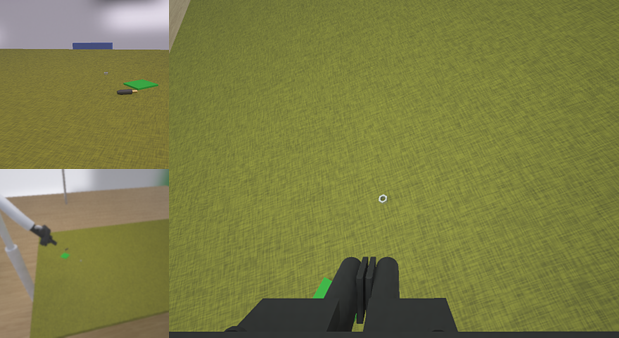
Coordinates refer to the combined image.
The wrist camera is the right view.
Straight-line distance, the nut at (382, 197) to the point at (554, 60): 30 cm.
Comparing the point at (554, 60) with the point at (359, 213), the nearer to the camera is the point at (359, 213).
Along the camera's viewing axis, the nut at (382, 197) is 35 cm out.
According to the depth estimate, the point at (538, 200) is 30 cm from the camera.
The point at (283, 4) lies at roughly 75 cm from the camera.
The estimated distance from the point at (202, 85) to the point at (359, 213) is 51 cm.
